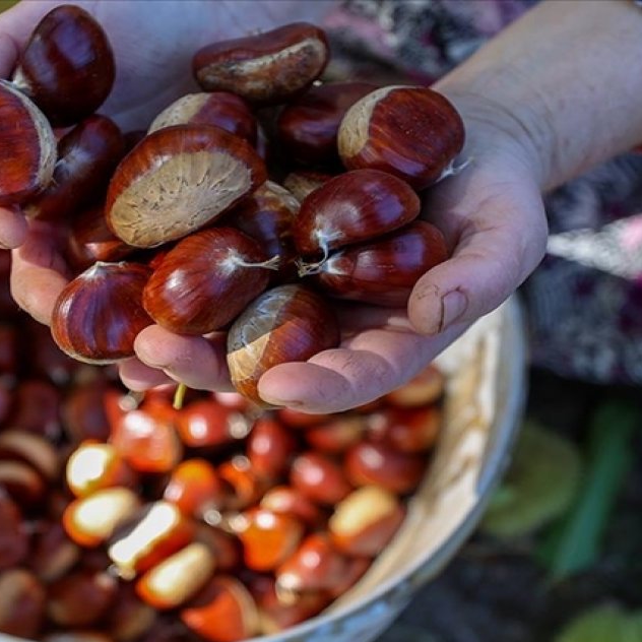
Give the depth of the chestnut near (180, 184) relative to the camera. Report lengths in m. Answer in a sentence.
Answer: From the lens, the chestnut near (180, 184) is about 0.361 m away.
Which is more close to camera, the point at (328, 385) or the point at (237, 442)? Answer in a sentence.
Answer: The point at (328, 385) and the point at (237, 442) differ in depth, and the closer of them is the point at (328, 385).
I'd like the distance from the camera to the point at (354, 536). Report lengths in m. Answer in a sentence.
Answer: In camera coordinates, the point at (354, 536) has a depth of 0.453 m.
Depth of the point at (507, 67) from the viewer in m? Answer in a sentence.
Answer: The z-distance from the camera to the point at (507, 67) is 0.412 m.
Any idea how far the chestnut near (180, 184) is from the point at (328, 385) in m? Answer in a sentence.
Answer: The 3D distance between the chestnut near (180, 184) and the point at (328, 385) comes to 0.056 m.
